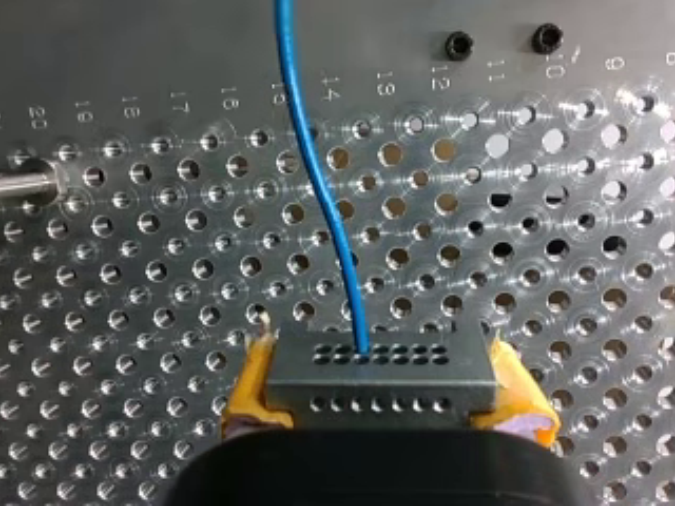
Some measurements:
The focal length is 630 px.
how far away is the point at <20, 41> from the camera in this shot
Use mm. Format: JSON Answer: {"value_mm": 258}
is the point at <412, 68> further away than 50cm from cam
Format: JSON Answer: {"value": false}
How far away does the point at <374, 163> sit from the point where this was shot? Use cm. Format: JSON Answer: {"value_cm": 24.1}
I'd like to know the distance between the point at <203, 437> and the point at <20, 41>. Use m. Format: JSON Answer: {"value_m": 0.176}
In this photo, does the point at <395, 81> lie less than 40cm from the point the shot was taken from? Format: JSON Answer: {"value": true}
